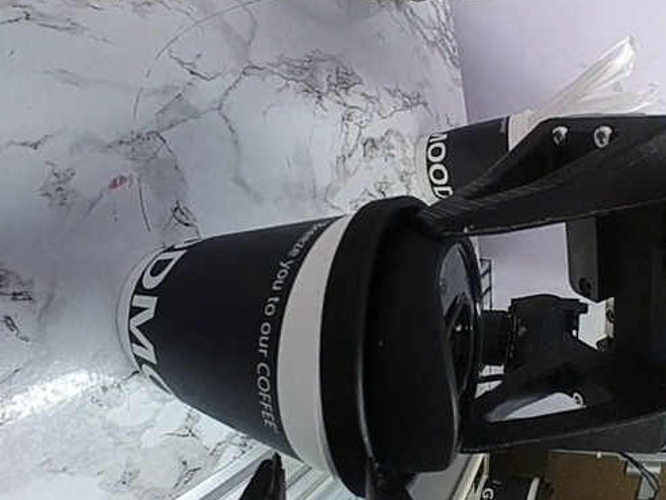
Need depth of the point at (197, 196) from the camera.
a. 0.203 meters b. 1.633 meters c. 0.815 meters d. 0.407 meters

a

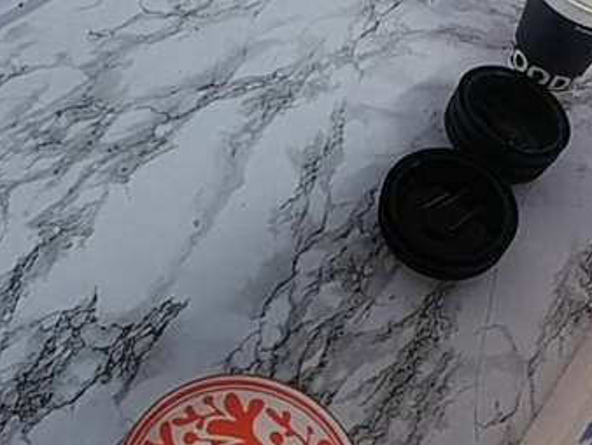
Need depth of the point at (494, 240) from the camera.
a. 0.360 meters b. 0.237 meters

a

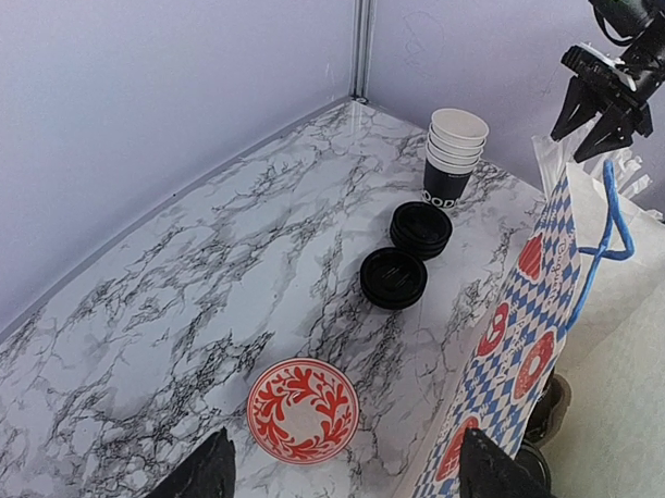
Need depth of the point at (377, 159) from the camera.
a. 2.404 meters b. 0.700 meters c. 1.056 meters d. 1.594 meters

b

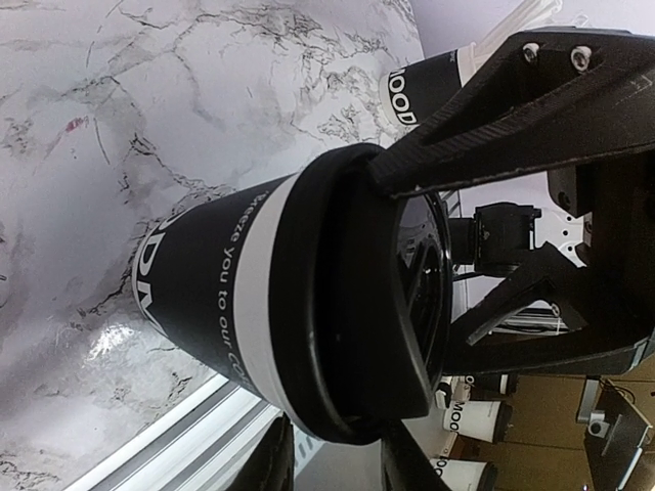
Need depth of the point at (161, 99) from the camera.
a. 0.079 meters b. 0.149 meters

b

